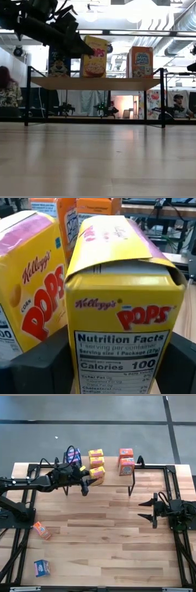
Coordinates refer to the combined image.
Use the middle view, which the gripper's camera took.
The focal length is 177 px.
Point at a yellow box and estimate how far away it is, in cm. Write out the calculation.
Pixel: (121, 296)
Opposite edges: (65, 304), (181, 304)
Size in pixels = 181 - 65 = 116 px
True size: about 4.1 cm
Distance = focal length * true size / size in pixels = 177 * 4.1 / 116 = 6.3 cm
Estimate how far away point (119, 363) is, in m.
0.080
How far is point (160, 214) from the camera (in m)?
1.397
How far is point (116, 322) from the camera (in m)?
0.066
